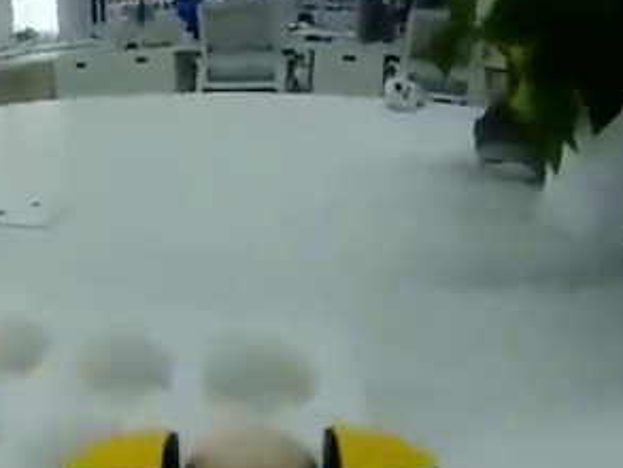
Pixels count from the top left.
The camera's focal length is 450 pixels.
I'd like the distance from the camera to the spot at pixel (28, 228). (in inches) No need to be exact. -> 12
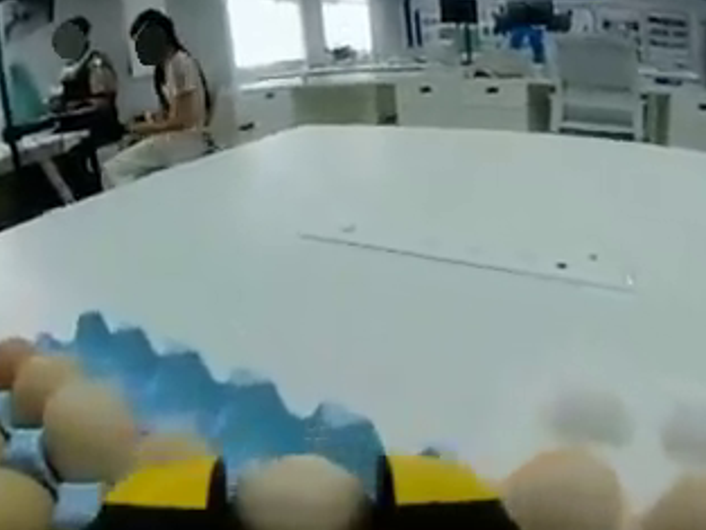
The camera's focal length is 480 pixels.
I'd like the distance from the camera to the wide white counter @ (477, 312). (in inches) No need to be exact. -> 12
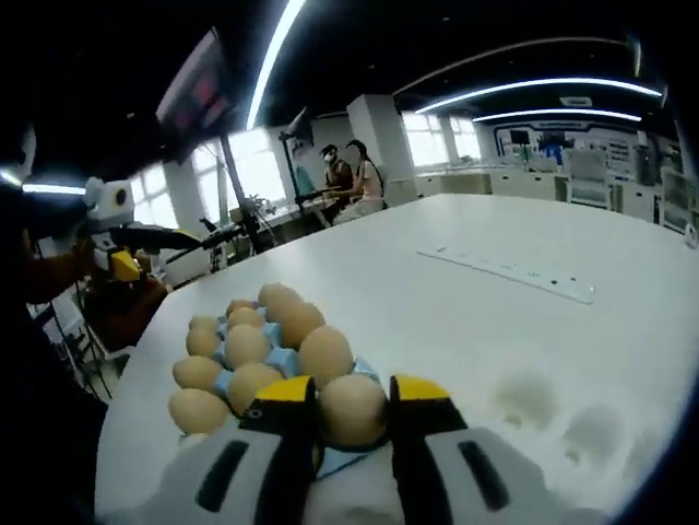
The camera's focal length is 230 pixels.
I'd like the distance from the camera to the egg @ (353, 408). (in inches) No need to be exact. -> 3
